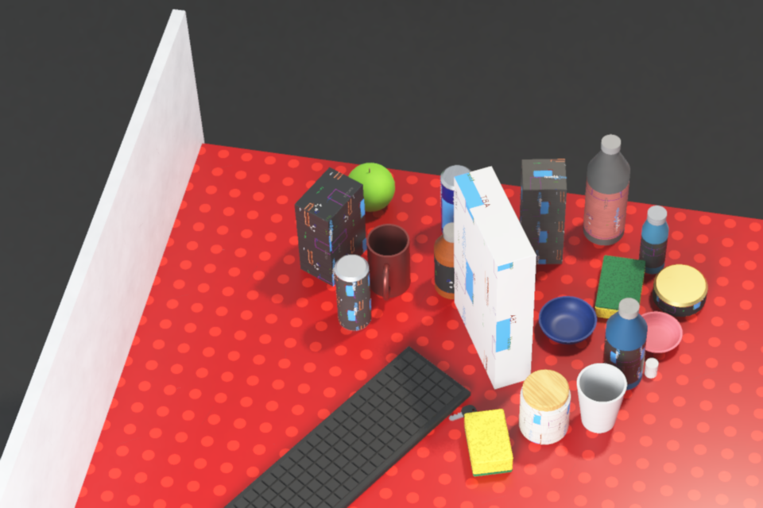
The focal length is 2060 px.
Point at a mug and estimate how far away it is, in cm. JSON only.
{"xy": [389, 260], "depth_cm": 320.6}
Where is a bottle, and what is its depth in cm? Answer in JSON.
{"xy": [626, 341], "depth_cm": 305.8}
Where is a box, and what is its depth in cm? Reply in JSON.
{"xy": [493, 276], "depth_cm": 296.2}
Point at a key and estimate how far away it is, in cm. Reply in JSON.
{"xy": [463, 411], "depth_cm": 313.4}
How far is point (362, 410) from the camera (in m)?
3.125
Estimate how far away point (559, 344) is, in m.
3.213
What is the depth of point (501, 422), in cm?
307.8
